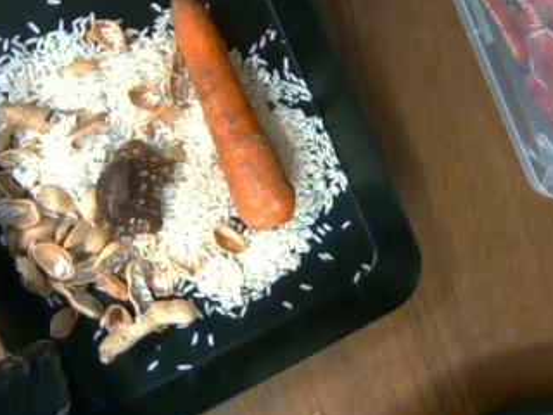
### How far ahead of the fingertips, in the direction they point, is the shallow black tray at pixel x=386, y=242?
7.7 in

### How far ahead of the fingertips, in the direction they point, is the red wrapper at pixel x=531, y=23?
10.5 in

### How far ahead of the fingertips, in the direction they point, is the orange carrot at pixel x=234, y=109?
7.4 in

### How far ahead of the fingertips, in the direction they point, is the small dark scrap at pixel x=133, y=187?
6.6 in

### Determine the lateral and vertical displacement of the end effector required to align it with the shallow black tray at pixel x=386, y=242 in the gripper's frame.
right by 1.0 in / down by 4.0 in

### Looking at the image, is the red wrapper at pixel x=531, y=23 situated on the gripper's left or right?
right

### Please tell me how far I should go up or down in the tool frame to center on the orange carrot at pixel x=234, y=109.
down by 0.8 in

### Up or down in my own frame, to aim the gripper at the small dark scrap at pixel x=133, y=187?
down

